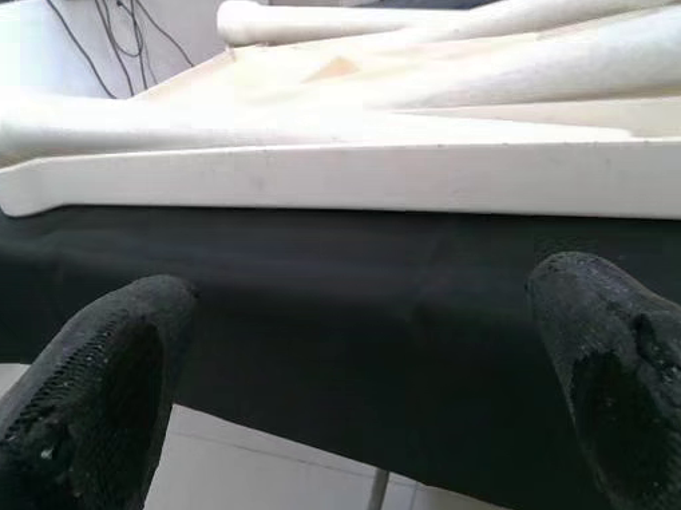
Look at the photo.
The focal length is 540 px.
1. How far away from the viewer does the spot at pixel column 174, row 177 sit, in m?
About 0.252 metres
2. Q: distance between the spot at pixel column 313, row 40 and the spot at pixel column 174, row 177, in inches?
About 10.4 inches
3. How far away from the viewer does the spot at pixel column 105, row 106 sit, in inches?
About 11.0 inches
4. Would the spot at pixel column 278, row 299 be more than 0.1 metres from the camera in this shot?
Yep
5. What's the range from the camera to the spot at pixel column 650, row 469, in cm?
About 6.9 centimetres
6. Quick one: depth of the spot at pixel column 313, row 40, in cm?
About 46.3 centimetres
